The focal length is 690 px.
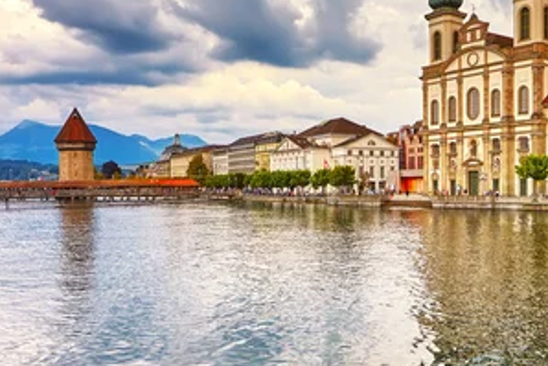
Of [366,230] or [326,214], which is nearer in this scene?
[366,230]

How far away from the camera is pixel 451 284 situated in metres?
21.1

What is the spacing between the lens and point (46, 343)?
15.3 m

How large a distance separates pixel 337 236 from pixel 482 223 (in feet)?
45.1

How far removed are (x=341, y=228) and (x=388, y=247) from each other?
48.2 ft

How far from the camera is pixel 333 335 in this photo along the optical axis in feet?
48.4

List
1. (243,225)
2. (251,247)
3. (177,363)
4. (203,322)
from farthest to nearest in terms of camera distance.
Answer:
(243,225), (251,247), (203,322), (177,363)

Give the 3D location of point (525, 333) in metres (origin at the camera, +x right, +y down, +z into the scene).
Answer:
(5.26, 3.16, 13.83)

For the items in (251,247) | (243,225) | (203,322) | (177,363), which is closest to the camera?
(177,363)

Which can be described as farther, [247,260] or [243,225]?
[243,225]

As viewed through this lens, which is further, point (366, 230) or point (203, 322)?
point (366, 230)

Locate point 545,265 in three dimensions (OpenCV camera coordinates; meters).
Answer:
(10.09, 3.06, 24.62)

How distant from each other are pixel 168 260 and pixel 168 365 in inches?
713

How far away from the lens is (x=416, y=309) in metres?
17.2

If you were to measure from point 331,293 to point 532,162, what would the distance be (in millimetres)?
58712

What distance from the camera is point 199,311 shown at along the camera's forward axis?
18.2 metres

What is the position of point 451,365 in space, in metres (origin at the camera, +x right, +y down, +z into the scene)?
(3.15, 3.24, 11.84)

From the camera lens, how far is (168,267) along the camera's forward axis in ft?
91.9

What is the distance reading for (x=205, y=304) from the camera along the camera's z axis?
19.2 metres

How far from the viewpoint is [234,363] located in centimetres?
1285

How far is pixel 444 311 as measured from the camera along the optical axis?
16753 mm

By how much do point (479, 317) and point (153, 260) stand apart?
18.2 metres

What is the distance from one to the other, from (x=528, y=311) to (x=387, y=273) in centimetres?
829
